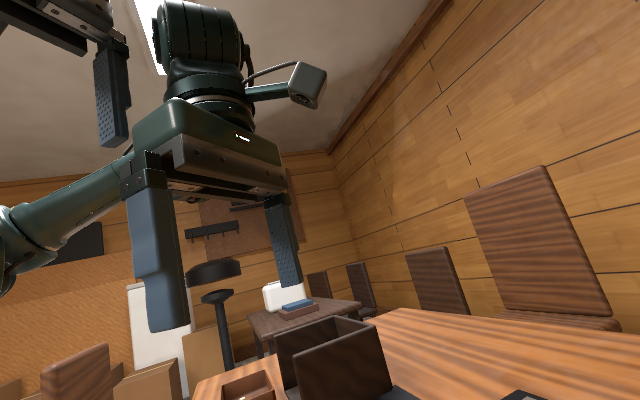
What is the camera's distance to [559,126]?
190.5 centimetres

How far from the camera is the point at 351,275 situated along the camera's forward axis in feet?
10.274

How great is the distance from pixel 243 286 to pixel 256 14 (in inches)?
142.85

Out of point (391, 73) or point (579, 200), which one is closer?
point (579, 200)

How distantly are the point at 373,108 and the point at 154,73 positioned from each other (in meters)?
2.632

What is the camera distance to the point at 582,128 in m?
1.792

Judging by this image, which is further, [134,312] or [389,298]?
[389,298]

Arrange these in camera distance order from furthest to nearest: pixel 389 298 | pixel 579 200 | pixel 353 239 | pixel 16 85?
pixel 353 239 > pixel 389 298 > pixel 16 85 > pixel 579 200

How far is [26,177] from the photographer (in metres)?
3.873

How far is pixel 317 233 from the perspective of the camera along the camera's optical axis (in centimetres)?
500.2

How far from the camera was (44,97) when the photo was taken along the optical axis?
8.706 ft

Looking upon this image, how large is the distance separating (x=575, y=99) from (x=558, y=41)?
0.405m

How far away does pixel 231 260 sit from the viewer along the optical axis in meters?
3.146

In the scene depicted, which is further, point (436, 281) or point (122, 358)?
point (122, 358)

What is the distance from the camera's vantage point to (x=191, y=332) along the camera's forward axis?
3245 millimetres

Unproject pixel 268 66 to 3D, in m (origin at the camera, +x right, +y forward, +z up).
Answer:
(-0.559, 3.008, 1.448)

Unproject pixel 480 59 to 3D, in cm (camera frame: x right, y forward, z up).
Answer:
(135.6, 234.3, 118.7)

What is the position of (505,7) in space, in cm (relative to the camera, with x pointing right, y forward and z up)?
(140.4, 209.9, 145.7)

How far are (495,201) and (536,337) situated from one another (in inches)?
40.79

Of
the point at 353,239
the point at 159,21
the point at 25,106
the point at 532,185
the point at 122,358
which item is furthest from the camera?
the point at 353,239

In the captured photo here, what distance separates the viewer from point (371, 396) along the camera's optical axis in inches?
19.89

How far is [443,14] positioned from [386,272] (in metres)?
3.301

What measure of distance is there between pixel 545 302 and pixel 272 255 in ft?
12.587
